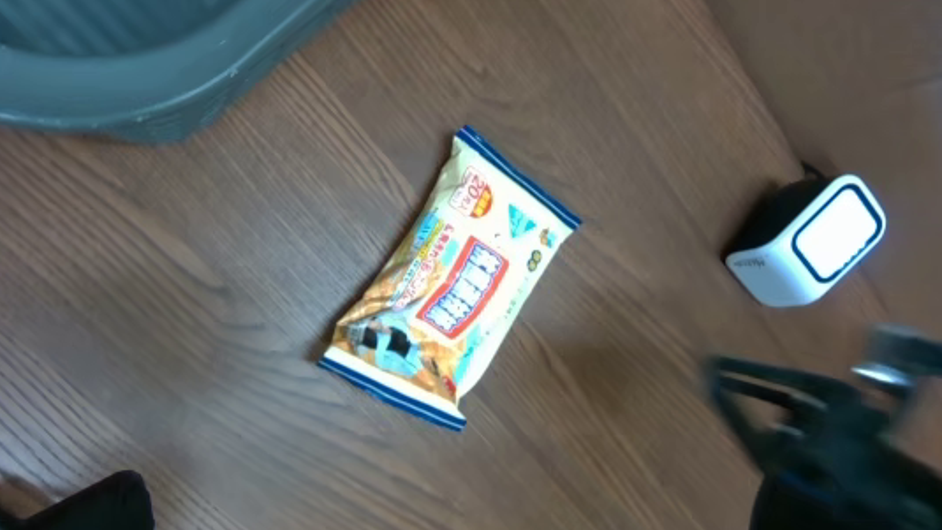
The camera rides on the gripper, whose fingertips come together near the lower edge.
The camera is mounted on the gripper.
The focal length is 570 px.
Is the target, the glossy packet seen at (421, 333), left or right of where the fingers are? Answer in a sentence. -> Aligning the TCP with the glossy packet seen at (421, 333) requires a shift to the left.
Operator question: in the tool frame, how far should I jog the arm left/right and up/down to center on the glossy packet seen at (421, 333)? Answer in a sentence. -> The alignment correction needed for the glossy packet seen at (421, 333) in the tool frame is 1.6 cm left and 15.0 cm down.
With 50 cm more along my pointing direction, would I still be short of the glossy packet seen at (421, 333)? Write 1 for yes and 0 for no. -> 0
